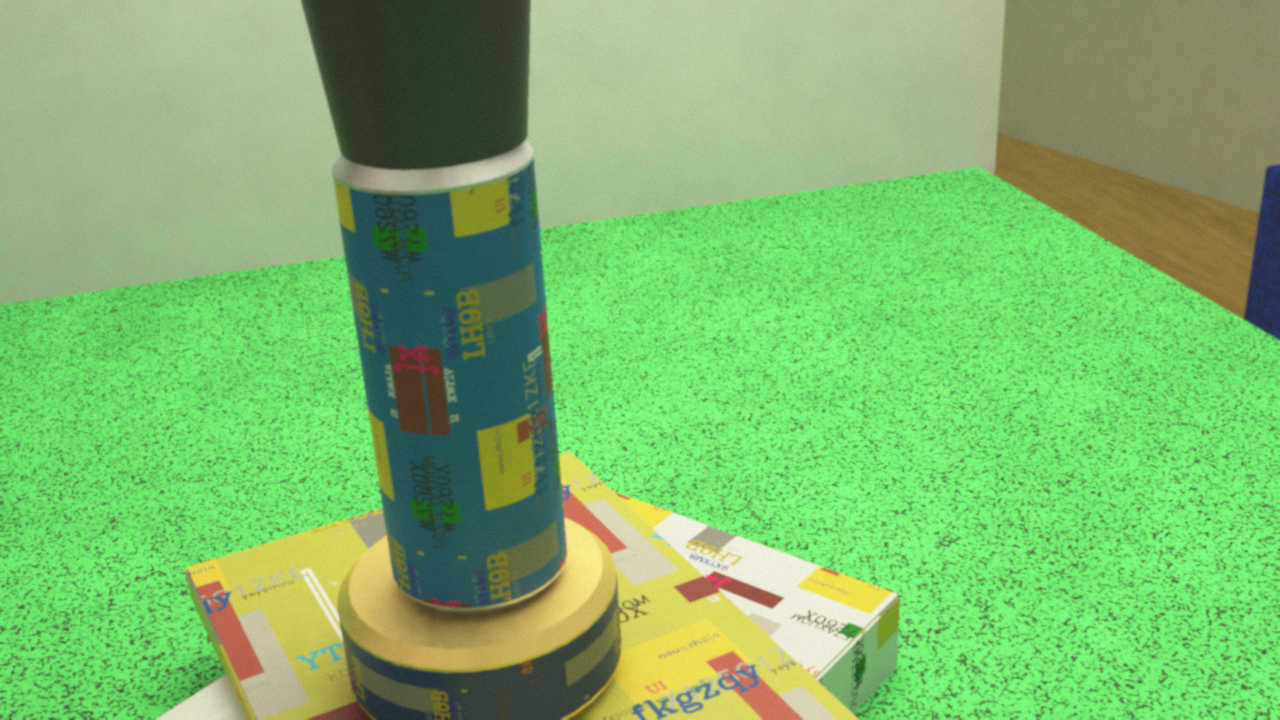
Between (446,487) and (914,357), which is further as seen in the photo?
(914,357)

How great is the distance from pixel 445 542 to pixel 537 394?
4.9cm

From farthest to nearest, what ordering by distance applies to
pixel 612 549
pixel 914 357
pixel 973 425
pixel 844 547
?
pixel 914 357 > pixel 973 425 > pixel 844 547 > pixel 612 549

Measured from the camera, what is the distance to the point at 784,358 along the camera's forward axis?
729 mm

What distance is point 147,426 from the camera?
69.4 centimetres

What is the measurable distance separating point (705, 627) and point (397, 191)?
0.606 ft

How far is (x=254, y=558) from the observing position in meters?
0.501

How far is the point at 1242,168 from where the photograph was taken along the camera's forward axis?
3387 mm

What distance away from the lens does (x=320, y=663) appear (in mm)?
444

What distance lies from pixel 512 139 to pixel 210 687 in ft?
0.719

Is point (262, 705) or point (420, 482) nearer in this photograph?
point (420, 482)

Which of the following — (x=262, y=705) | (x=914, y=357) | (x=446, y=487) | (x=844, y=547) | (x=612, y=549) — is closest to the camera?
(x=446, y=487)

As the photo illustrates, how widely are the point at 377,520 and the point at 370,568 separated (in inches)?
3.69

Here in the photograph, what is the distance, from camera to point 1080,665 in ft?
1.611

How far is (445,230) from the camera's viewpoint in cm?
35.0

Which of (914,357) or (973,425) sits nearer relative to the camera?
(973,425)

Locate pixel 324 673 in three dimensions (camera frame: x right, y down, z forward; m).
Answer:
(-0.099, 0.099, 0.439)

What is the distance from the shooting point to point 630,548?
0.495 meters

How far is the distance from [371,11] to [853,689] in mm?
275

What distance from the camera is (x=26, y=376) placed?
0.756 meters

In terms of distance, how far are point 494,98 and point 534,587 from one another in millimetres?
143

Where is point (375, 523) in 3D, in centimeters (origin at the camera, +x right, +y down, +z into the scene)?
(-9.9, 6.1, 51.9)

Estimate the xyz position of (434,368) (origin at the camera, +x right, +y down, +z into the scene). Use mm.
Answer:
(-54, 2, 366)
